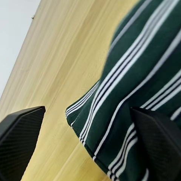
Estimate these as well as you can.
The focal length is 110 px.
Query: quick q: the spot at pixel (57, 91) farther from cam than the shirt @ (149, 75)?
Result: yep
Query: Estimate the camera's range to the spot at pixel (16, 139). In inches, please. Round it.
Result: Approximately 2 inches.
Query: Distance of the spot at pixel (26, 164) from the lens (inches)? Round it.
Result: Close to 3 inches.
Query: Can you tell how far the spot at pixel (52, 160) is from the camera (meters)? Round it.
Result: That's 0.14 meters.
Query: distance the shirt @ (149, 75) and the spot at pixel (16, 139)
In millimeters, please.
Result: I'd say 98 millimeters.
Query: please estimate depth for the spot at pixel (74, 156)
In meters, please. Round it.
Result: 0.12 meters.
